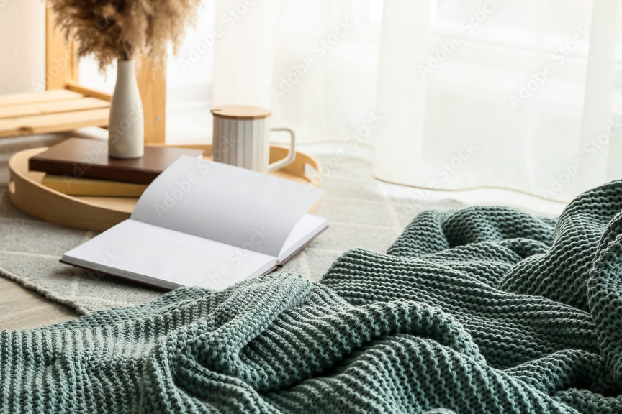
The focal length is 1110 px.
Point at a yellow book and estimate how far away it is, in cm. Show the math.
Pixel: (91, 186)
Endpoints: (42, 182), (144, 191)
Apparent span = √((144 - 42)² + (191 - 182)²) = 102 px
Actual span ≈ 12.7 cm
Depth = focal length · actual span / apparent span = 1110 · 12.7 / 102 = 138.2 cm
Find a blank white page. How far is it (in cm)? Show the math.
Pixel: (167, 258)
Endpoints: (66, 252), (271, 268)
Apparent span = √((271 - 66)² + (268 - 252)²) = 206 px
Actual span ≈ 21.4 cm
Depth = focal length · actual span / apparent span = 1110 · 21.4 / 206 = 115.3 cm
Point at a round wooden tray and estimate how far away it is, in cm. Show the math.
Pixel: (111, 207)
Endpoints: (14, 203), (318, 170)
Apparent span = √((318 - 14)² + (203 - 170)²) = 306 px
Actual span ≈ 37.0 cm
Depth = focal length · actual span / apparent span = 1110 · 37.0 / 306 = 134.2 cm
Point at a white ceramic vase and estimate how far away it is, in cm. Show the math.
Pixel: (126, 115)
Endpoints: (126, 60), (126, 157)
Apparent span = 157 - 60 = 97 px
Actual span ≈ 12.4 cm
Depth = focal length · actual span / apparent span = 1110 · 12.4 / 97 = 141.9 cm
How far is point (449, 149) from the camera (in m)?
1.610
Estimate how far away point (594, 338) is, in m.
0.839
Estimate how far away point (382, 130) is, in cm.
165.3
